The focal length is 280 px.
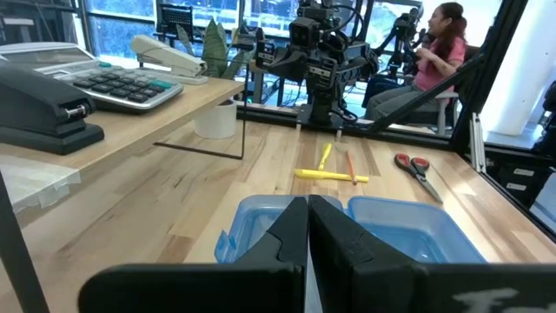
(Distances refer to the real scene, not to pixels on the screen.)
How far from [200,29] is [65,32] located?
168.4 cm

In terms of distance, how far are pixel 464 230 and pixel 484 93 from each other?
413 mm

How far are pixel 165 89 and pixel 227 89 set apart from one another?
0.12m

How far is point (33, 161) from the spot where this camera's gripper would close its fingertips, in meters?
0.18

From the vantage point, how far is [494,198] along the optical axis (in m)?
0.52

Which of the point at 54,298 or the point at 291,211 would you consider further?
the point at 54,298

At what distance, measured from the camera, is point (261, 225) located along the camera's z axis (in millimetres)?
378

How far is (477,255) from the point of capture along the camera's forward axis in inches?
12.56

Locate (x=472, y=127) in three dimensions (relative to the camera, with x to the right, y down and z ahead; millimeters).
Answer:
(462, -77, 673)

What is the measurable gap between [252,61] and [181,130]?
226 mm

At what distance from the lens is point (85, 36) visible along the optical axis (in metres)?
3.70

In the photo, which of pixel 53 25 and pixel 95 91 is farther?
pixel 53 25

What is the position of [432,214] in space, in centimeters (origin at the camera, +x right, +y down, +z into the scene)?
(21.1, 7.7, 39.0)

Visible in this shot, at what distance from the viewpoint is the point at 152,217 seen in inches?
14.37

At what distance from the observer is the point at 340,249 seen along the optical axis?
66mm

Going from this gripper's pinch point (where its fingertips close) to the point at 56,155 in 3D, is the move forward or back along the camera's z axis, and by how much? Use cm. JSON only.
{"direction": "forward", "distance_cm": 7.7}

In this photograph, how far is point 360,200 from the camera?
0.39 meters

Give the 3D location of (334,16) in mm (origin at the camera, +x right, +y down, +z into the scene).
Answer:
(115, -308, 606)

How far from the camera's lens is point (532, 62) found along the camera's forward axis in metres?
3.02

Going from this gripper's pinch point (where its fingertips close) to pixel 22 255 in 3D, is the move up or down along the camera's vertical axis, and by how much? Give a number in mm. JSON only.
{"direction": "down", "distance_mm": 33}

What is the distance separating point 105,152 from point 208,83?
0.875 ft

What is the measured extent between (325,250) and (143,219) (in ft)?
1.13

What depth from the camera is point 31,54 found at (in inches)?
11.12

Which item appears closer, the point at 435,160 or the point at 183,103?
the point at 183,103

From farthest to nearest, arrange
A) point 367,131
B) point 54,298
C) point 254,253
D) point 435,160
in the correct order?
point 367,131, point 435,160, point 54,298, point 254,253

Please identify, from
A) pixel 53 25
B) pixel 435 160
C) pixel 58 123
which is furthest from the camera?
pixel 53 25

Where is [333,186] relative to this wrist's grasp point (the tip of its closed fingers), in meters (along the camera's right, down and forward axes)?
(0.083, 0.029, 0.391)
